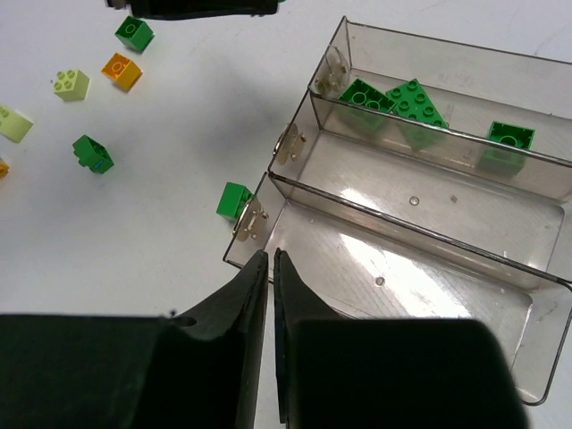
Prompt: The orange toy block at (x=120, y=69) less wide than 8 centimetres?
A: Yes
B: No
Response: A

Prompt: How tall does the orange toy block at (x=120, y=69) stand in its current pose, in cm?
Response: 2.3 centimetres

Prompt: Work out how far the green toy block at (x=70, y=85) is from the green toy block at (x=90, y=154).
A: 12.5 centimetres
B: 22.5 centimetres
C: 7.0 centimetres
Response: A

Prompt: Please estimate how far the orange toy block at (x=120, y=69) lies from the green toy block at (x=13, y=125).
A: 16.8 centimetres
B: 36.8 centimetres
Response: A

